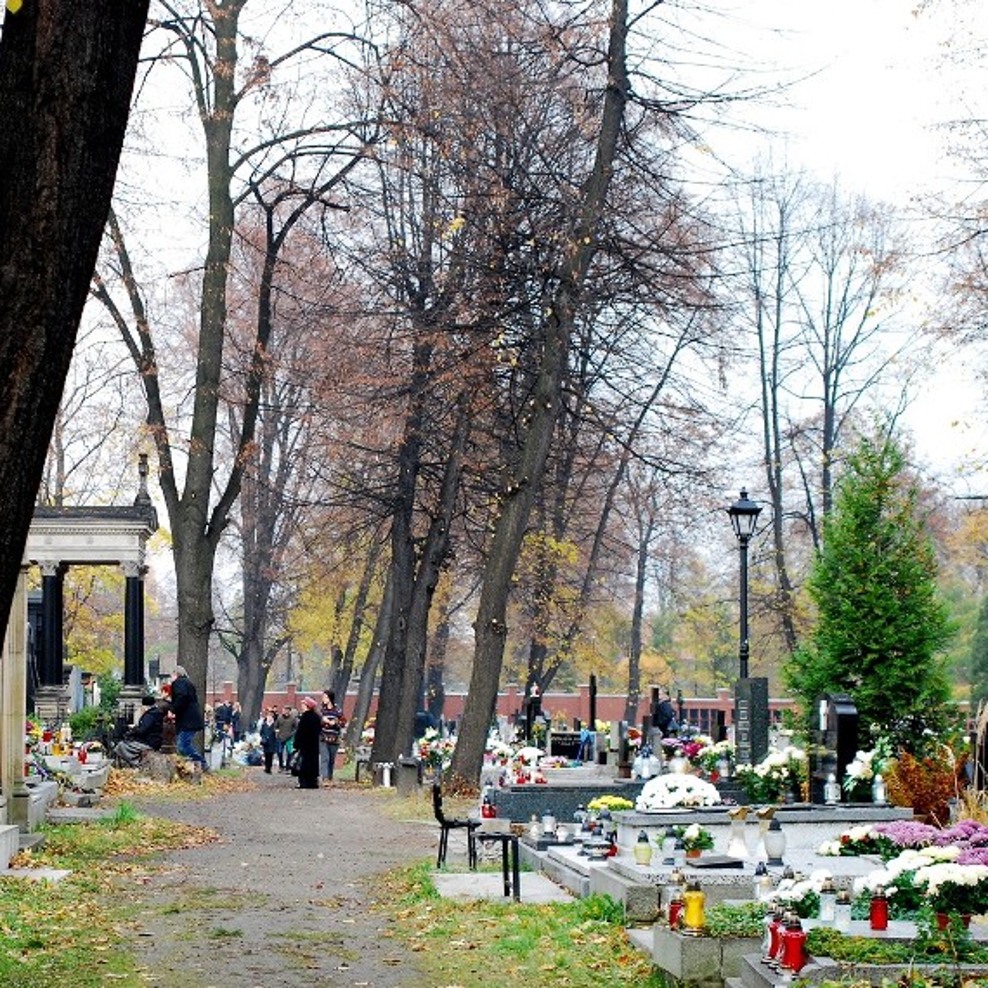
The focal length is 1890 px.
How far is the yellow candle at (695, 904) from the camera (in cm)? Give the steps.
Edge pixels: (695, 881), (695, 934)
Real span: about 30.3 cm
Apparent span = 934 - 881 = 53 px
Depth = focal length * real span / apparent span = 1890 * 30.3 / 53 = 1080.5 cm
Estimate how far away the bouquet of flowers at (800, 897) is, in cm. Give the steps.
Edge pixels: (768, 897), (824, 897)
Real span: about 31.5 cm
Apparent span = 824 - 768 = 56 px
Depth = focal length * real span / apparent span = 1890 * 31.5 / 56 = 1063.1 cm
